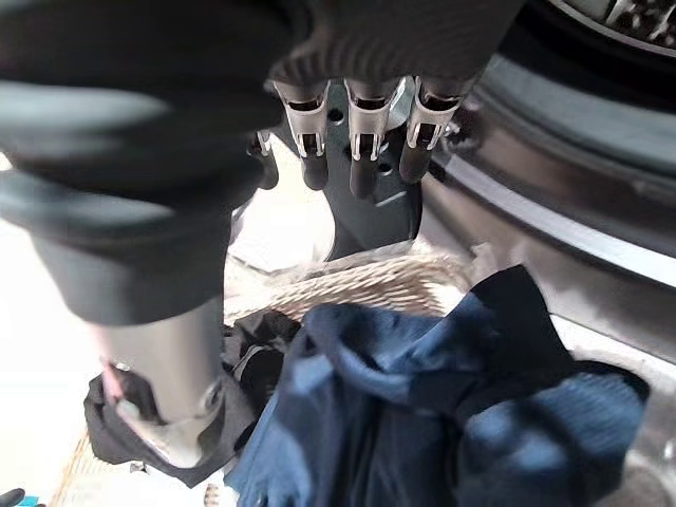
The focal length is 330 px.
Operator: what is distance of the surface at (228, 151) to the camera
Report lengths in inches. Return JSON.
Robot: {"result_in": 2.3}
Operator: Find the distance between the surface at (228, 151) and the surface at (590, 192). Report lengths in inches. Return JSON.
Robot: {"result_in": 10.7}
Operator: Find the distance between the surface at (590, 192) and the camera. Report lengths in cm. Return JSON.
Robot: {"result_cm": 23.4}
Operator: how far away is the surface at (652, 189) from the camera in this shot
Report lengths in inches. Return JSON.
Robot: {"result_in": 8.0}
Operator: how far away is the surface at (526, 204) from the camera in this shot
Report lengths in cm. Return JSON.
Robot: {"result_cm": 28.6}
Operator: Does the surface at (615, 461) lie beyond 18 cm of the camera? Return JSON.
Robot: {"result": false}
